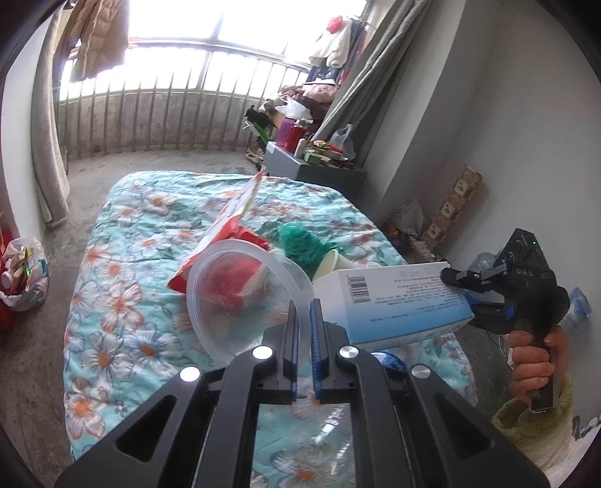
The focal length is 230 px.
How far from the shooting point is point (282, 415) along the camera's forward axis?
188mm

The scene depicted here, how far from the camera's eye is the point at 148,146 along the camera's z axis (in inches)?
65.82

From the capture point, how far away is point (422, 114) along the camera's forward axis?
109.5 centimetres

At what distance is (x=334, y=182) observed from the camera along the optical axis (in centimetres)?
128.6

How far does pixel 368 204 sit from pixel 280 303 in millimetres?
1528

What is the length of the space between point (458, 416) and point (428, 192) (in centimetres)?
203.8

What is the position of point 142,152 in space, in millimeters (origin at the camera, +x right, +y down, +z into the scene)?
(-1471, -932, 1624)

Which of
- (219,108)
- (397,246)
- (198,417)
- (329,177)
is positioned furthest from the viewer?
(219,108)

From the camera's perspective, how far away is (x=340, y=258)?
0.30 m

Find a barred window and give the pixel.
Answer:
(169,94)

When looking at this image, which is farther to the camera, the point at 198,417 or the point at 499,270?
the point at 499,270

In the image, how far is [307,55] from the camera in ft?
5.62

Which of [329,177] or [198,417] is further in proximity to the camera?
[329,177]

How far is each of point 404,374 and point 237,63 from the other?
7.900 ft

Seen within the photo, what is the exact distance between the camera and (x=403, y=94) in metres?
1.15

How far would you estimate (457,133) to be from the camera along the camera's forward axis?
4.468 feet

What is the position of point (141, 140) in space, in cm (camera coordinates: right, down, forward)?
(-149.1, -104.4, 159.0)

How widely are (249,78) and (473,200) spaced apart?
7.372ft
